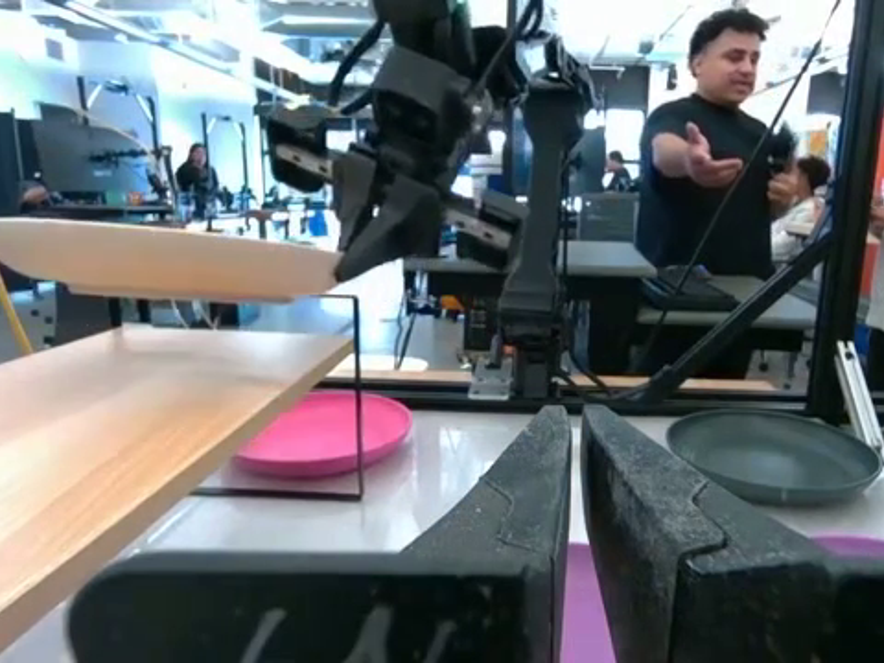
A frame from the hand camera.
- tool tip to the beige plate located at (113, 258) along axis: 22.0 cm
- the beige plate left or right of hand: left
